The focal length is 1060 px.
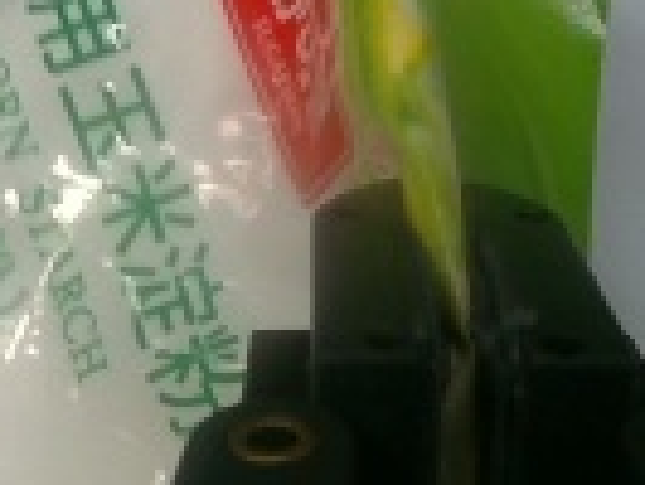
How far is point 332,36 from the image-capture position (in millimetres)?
122

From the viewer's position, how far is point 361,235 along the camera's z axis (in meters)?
0.099

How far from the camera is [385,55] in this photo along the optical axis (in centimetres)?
11.0

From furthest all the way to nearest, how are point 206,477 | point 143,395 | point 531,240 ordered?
point 143,395 > point 531,240 > point 206,477

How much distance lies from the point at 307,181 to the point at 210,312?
0.066 ft

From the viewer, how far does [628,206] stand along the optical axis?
0.201 metres

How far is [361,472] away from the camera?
3.12 inches

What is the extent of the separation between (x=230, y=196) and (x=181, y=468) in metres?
0.063

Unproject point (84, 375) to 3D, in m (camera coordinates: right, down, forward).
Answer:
(-0.029, 0.016, 0.129)

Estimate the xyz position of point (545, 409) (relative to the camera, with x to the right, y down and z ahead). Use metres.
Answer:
(0.016, 0.012, 0.077)

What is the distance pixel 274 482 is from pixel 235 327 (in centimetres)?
6.0

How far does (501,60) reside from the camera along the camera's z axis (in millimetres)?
128

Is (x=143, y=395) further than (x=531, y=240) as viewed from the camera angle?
Yes

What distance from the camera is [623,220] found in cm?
19.9

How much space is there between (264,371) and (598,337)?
0.091 ft

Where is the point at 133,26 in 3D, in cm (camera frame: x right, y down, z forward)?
(-2.5, -2.8, 13.7)

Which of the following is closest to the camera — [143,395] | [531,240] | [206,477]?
[206,477]

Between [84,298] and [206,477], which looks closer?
[206,477]

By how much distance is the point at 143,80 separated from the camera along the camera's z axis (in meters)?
0.135

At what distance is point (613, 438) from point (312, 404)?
0.87 inches

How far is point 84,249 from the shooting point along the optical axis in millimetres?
134

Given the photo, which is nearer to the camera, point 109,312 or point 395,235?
point 395,235

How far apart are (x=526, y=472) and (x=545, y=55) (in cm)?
6.3
